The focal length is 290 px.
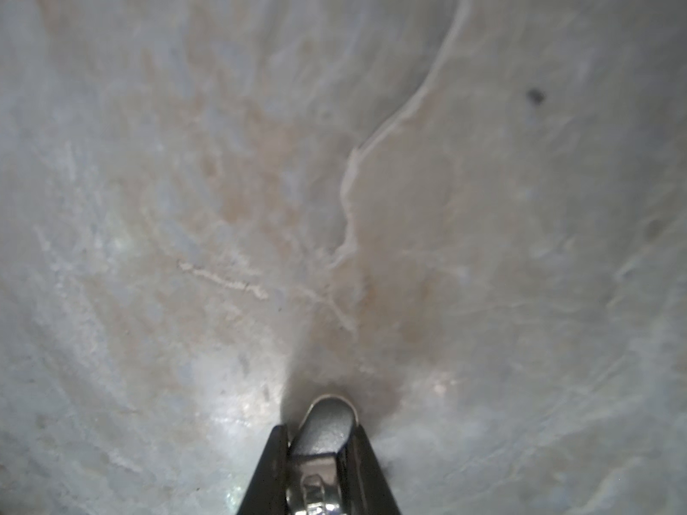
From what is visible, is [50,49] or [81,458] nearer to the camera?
[50,49]

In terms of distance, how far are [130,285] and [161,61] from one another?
5.8 cm

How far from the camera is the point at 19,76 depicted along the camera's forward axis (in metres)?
0.070

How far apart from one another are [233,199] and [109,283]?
1.96 inches

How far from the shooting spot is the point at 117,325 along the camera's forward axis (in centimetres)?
8.8

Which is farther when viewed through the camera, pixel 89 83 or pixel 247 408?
pixel 247 408

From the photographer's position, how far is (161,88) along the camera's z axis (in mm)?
69

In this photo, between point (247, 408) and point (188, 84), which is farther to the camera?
point (247, 408)

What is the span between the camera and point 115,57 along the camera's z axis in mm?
68

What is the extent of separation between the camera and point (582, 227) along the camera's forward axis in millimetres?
73

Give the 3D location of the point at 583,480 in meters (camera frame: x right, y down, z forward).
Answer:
(0.075, 0.065, 0.093)

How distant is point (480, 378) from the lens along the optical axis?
0.086 meters

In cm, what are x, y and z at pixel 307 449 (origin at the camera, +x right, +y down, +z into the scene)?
(-1.1, 5.4, 8.2)

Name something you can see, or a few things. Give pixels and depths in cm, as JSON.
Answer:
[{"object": "silver wing nut", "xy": [329, 417], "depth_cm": 8.7}]

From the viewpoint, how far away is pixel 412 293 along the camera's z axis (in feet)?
0.262

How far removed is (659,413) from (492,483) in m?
0.049

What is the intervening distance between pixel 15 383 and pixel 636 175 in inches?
7.92

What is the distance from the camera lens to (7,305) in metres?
0.088
